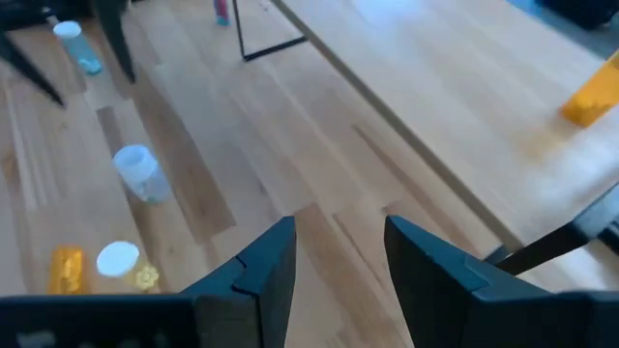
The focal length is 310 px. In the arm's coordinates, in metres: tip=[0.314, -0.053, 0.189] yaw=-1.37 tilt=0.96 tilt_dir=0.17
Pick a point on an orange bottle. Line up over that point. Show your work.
Orange bottle: at (68, 278)
Going straight down, the gripper lands at: (320, 324)
Offset right in the image: about -0.222 m
Offset up in the image: about 0.033 m
Image right, in the arm's axes = (cos(yaw), sin(yaw)) = (cos(-1.37), sin(-1.37)) = (0.199, -0.980)
Image up, in the arm's axes = (-sin(yaw), cos(yaw)) = (0.980, 0.199)
Move = offset right * image right + offset up * image up = -0.222 * (0.199, -0.980) + 0.033 * (0.980, 0.199) = (-0.012, 0.224) m
Goal = tip + move = (0.314, -0.053) + (-0.012, 0.224) = (0.302, 0.171) m
Length of the move = sqrt((-0.012)^2 + 0.224^2) = 0.224 m
Lined up before the move (within 0.02 m)? 0.224 >= 0.02, so no
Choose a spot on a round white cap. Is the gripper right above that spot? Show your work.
Round white cap: at (117, 259)
Going straight down, the gripper lands at: (320, 324)
Offset right in the image: about -0.154 m
Offset up in the image: about 0.033 m
Image right, in the arm's axes = (cos(yaw), sin(yaw)) = (cos(-1.37), sin(-1.37)) = (0.199, -0.980)
Image up, in the arm's axes = (-sin(yaw), cos(yaw)) = (0.980, 0.199)
Move = offset right * image right + offset up * image up = -0.154 * (0.199, -0.980) + 0.033 * (0.980, 0.199) = (0.002, 0.157) m
Goal = tip + move = (0.314, -0.053) + (0.002, 0.157) = (0.316, 0.104) m
Length of the move = sqrt(0.002^2 + 0.157^2) = 0.157 m
Lined up (within 0.02 m)? 0.157 >= 0.02, so no
